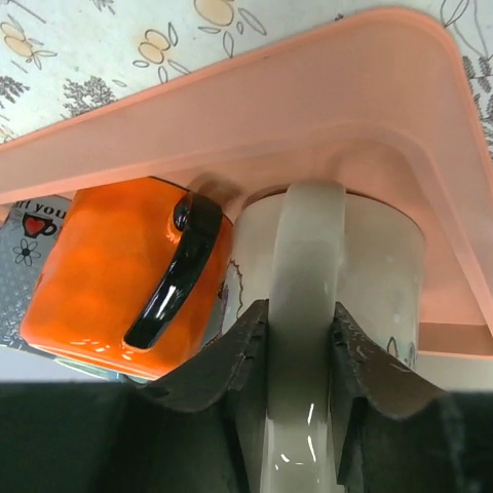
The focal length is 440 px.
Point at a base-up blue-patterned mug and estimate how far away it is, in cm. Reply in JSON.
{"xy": [27, 235], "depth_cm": 25.1}
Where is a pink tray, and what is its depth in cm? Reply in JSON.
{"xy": [338, 105], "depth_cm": 11.9}
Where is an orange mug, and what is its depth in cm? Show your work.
Pixel: (133, 272)
Edge pixels: (100, 366), (165, 182)
Span in pixels = sqrt((165 - 100)^2 + (366 - 182)^2) = 195 px
True span ≈ 9.1 cm
Depth = focal length * true span / span in pixels = 440 * 9.1 / 195 = 20.5 cm
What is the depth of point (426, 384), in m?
0.076
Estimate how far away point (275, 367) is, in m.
0.125
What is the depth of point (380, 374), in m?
0.082
